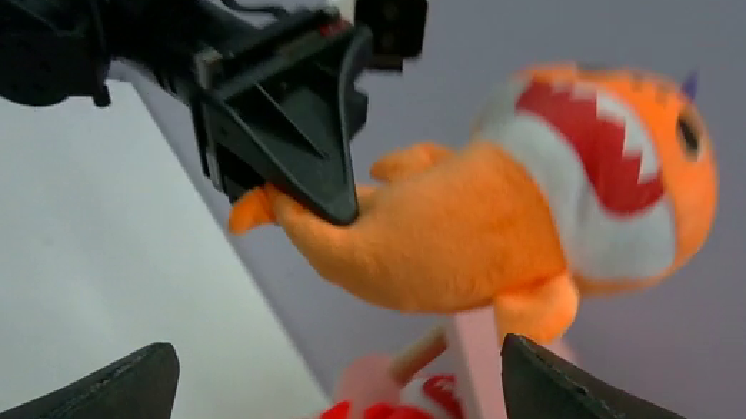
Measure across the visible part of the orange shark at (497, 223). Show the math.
Physical span ≈ 16.1 cm
Opposite edges: (346, 290), (704, 132)
Apparent span = √((704 − 346)² + (290 − 132)²) = 391 px
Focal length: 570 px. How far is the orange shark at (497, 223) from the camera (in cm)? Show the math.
Depth = focal length × physical span / apparent span = 570 × 16.1 / 391 = 23.5 cm
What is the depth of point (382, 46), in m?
0.324
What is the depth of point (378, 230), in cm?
22.2
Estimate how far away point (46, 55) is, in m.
0.286
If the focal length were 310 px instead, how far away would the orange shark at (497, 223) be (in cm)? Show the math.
Depth = focal length × physical span / apparent span = 310 × 16.1 / 391 = 12.8 cm
